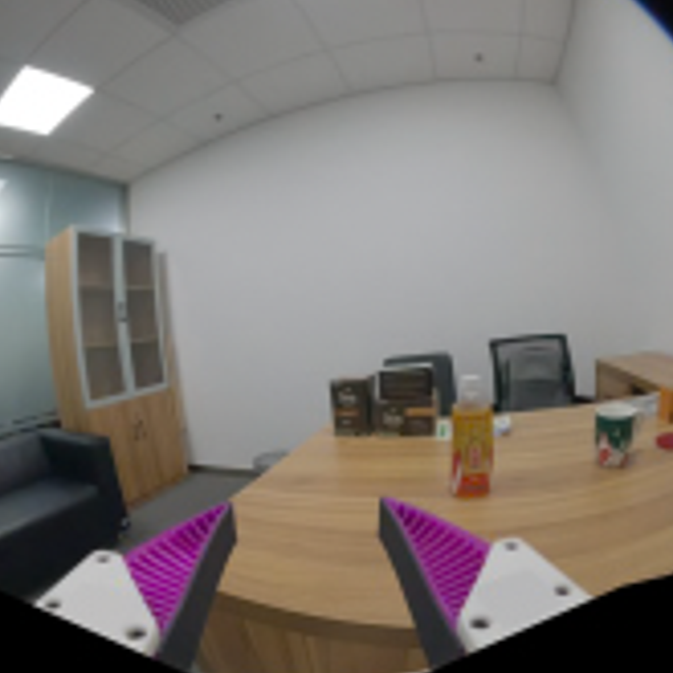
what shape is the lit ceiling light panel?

Flat and four-sided

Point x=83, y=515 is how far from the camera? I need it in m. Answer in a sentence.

It's about 1.14 meters away.

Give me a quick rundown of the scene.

It's an office with a wood-grain desk holding a bottle with a yellow and red label, a green and white cup and some dark boxes. Mesh-backed and dark chairs sit behind the desk, and a wooden cabinet with glass doors and a dark sofa are on the left. The walls are plain white and a lit panel is in the ceiling.

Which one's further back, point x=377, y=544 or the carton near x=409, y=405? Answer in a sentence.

My answer is the carton near x=409, y=405.

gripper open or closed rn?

Open

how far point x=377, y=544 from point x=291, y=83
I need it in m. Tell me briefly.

Straight line: 2.28 meters.

